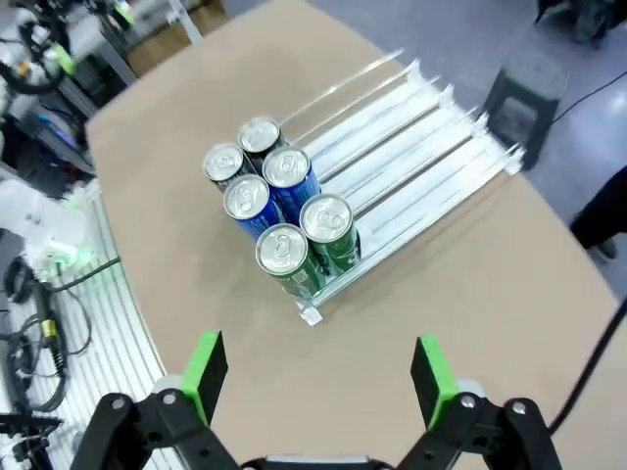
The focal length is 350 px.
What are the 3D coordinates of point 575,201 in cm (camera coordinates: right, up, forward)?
(120.3, 19.3, 129.0)

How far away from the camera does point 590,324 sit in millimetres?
366

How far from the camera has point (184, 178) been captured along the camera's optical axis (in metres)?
0.568

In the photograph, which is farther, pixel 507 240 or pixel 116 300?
pixel 116 300

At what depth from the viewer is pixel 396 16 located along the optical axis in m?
1.791

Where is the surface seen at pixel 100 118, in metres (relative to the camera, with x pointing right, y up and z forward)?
(-0.501, 0.293, 0.689)

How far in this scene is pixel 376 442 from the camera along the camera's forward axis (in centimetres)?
38.2

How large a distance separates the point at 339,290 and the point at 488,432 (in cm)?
35.0

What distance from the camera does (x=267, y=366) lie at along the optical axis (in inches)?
17.30

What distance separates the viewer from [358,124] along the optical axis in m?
0.527

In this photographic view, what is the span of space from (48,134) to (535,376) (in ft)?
6.653

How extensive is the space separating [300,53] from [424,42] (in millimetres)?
1466

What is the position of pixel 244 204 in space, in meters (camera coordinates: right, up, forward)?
(-0.071, 0.041, 0.359)

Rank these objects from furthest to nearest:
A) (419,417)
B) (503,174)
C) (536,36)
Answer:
(536,36) → (503,174) → (419,417)

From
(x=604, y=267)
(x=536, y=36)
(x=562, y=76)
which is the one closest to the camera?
(x=562, y=76)

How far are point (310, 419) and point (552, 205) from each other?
1452mm

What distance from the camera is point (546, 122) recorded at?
3.605ft

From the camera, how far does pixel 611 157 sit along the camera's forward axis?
4.266 ft

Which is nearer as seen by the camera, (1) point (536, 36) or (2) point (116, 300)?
(2) point (116, 300)

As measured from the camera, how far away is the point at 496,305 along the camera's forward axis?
406 mm

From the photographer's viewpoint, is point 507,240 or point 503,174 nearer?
point 507,240

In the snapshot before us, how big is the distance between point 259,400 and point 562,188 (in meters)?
1.577

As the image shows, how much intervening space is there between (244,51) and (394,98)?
1.132 ft
